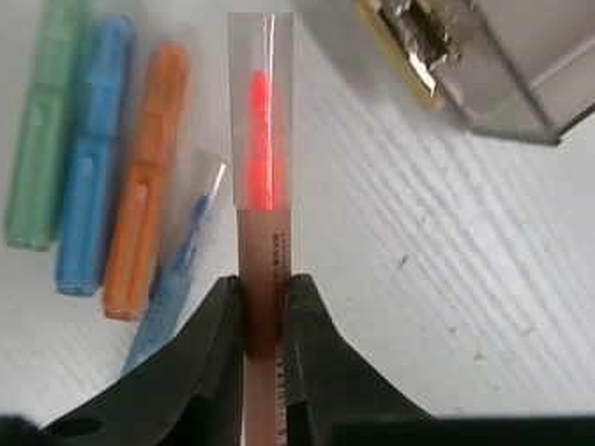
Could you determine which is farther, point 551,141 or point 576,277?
point 576,277

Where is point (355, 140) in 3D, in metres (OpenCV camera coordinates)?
(0.019, -0.027, 0.229)

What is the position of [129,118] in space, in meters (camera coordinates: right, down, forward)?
(-0.052, -0.033, 0.217)

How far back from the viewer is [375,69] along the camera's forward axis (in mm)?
226

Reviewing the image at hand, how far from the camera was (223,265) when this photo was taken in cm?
23.2

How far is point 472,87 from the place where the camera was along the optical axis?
0.632ft

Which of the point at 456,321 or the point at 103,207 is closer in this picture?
the point at 103,207

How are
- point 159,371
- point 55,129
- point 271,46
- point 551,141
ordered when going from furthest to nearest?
point 55,129 > point 551,141 > point 271,46 > point 159,371

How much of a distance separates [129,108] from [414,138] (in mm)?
92

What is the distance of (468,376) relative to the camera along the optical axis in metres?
0.245

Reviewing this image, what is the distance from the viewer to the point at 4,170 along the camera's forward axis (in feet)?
0.720

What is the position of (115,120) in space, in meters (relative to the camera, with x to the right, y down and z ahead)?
(-0.054, -0.030, 0.205)

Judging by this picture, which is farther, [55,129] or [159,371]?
[55,129]

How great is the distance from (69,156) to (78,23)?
0.130 ft

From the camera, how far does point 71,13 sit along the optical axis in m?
0.204

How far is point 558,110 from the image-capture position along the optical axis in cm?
23.4

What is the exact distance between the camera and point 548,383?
0.249 meters

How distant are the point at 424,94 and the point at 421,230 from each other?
0.200 feet

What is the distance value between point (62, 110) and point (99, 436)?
15.1 centimetres

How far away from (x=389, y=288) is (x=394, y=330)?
15mm

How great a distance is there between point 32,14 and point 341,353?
0.167 meters

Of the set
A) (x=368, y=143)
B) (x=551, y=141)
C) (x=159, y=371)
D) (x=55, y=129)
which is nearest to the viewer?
(x=159, y=371)

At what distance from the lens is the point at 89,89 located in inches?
8.01
